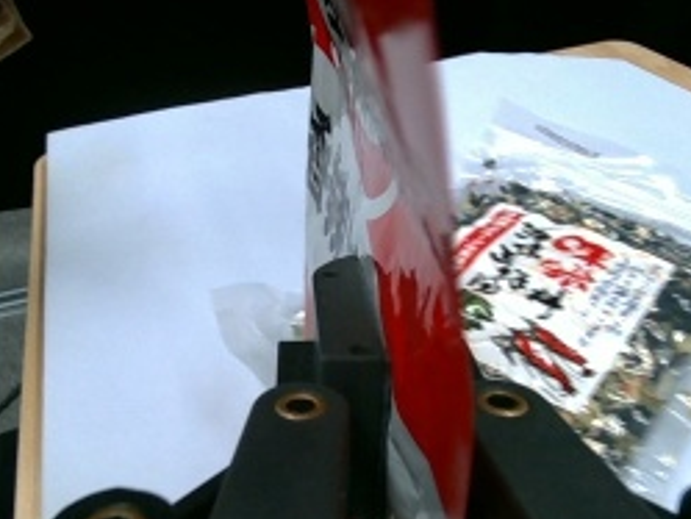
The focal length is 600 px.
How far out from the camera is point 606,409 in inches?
9.78

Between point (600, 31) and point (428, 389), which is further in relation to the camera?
point (600, 31)

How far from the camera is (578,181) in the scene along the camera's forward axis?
37.2 centimetres

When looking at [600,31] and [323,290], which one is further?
[600,31]

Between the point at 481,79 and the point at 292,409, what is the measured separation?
1.674 ft

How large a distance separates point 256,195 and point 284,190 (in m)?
0.019

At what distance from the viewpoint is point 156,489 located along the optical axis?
0.238m

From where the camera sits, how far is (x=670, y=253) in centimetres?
32.2

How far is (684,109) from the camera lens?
1.578ft

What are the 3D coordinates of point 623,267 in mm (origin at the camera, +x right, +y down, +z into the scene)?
(141, 4, 314)

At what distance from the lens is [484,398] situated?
0.076 metres

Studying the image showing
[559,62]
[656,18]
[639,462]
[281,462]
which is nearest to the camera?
[281,462]

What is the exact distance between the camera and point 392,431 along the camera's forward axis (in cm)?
8.0

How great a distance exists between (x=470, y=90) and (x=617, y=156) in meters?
0.176

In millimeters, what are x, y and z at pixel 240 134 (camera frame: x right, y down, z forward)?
(-82, -96, 462)

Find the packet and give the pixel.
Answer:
(378,140)

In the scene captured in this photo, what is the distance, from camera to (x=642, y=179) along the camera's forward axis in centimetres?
36.4

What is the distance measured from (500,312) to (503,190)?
0.111m
